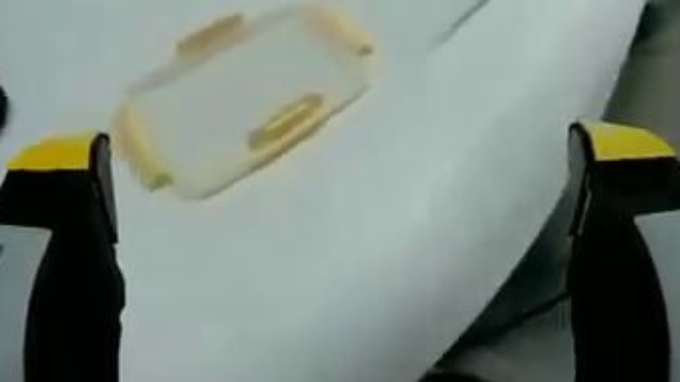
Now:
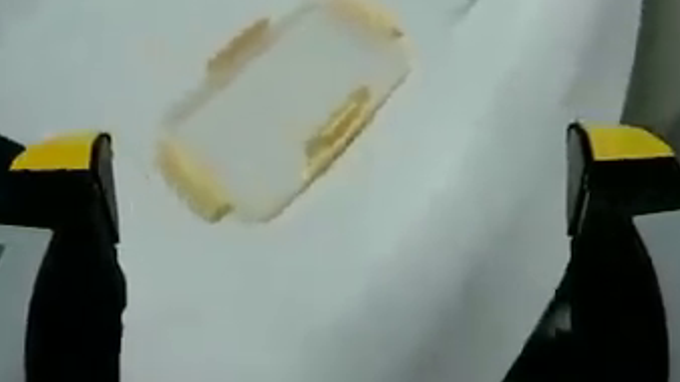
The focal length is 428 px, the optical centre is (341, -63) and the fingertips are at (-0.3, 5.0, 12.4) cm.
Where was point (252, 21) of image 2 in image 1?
[227, 14]
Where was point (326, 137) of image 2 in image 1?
[272, 132]
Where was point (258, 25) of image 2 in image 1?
[232, 18]
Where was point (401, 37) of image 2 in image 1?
[370, 54]
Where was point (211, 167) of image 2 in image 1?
[160, 139]
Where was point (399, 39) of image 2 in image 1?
[367, 56]
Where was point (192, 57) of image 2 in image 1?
[168, 36]
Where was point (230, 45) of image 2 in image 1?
[200, 32]
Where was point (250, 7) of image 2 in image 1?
[235, 0]
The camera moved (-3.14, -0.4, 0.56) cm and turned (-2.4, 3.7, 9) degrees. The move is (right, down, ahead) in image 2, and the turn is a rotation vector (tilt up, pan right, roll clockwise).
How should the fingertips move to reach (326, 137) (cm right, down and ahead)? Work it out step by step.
In image 1: (272, 132)
Lens distortion: noticeable, but triangulation still works here
With the camera's turn undone = (272, 132) rotated by (2.4, -3.7, -9) degrees = (275, 123)
Shift in x = 275 − 326 = -51 px
Pixels from centre = 275 − 341 = -66 px
Depth = (focal length × move right − pixels from centre × move ahead) ÷ shift = (428 × (-3.14) − (-66) × 0.56) ÷ (-51) = (-1343.92 − (-36.96)) ÷ (-51) = -1306.96 ÷ (-51) = 25.6 cm
Right of the camera ≈ -0.9 cm
Down from the camera ≈ 13.1 cm
Offset = (right, down, depth) − fingertips = (-0.9, 13.1, 25.6) − (-0.3, 5.0, 12.4) = (-0.6, 8.1, 13.2) cm
Between the fingers? no
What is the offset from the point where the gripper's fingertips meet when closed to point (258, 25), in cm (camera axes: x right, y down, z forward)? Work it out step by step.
In image 1: (232, 18)
Lens distortion: small
With the camera's turn undone = (232, 18) rotated by (2.4, -3.7, -9) degrees = (216, 19)
Shift in x = 216 − 258 = -42 px
Pixels from centre = 216 − 341 = -125 px
Depth = (focal length × move right − pixels from centre × move ahead) ÷ shift = (428 × (-3.14) − (-125) × 0.56) ÷ (-42) = (-1343.92 − (-70)) ÷ (-42) = -1273.92 ÷ (-42) = 30.3 cm
Right of the camera ≈ -6.0 cm
Down from the camera ≈ 6.4 cm
Offset = (right, down, depth) − fingertips = (-6.0, 6.4, 30.3) − (-0.3, 5.0, 12.4) = (-5.7, 1.4, 17.9) cm
Between the fingers? no
